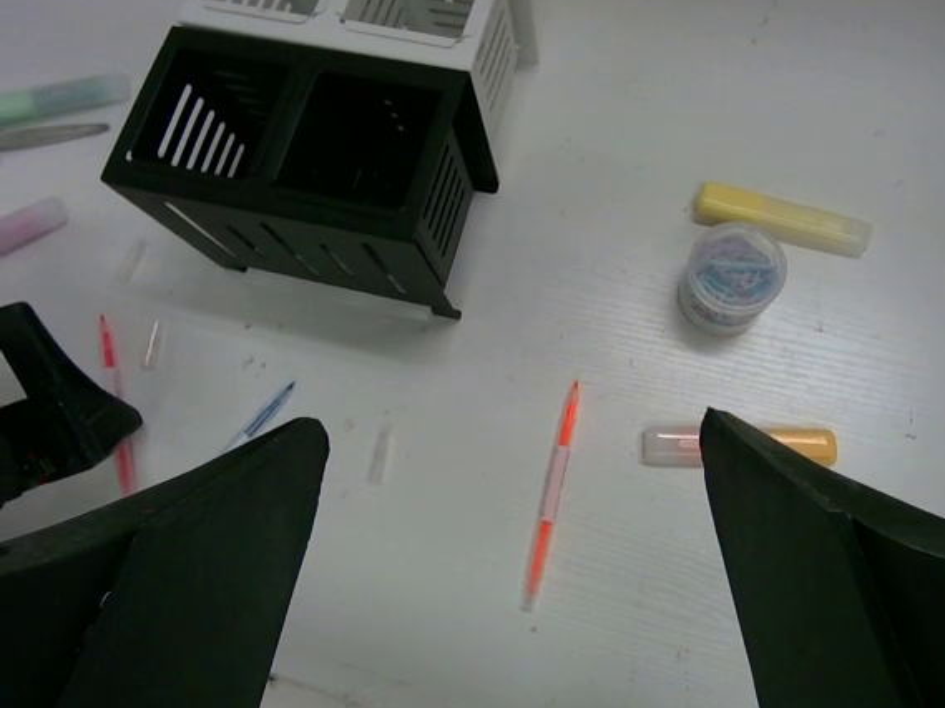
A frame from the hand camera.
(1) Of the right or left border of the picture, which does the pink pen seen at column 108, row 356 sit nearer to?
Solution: left
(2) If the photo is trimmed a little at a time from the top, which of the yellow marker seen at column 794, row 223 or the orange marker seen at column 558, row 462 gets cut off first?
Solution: the yellow marker
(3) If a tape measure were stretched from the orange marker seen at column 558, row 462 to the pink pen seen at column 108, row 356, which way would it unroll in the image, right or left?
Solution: left
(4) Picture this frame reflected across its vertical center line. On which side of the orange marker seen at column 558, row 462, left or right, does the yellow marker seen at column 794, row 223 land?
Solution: left
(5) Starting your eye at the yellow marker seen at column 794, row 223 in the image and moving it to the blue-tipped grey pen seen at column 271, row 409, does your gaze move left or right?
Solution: left
